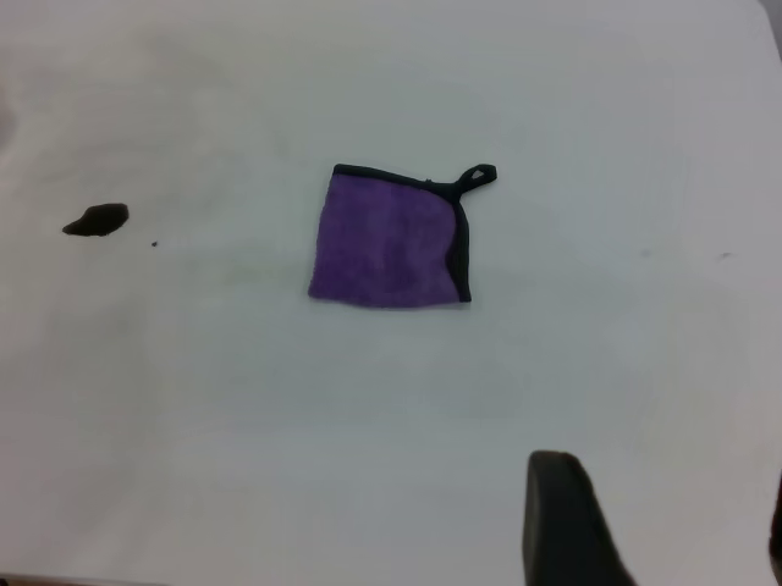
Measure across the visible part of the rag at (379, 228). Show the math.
True size ~ 11.5 cm
Edge pixels: (320, 219), (468, 242)
Size in pixels = sqrt((468 - 320)**2 + (242 - 219)**2) = 150 px
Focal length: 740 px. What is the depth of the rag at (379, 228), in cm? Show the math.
Depth = focal length * true size / size in pixels = 740 * 11.5 / 150 = 56.7 cm
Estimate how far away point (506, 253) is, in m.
0.56
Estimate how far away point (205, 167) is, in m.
0.61
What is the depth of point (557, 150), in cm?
61.3
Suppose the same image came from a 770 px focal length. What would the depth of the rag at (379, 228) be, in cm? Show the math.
Depth = focal length * true size / size in pixels = 770 * 11.5 / 150 = 59.0 cm
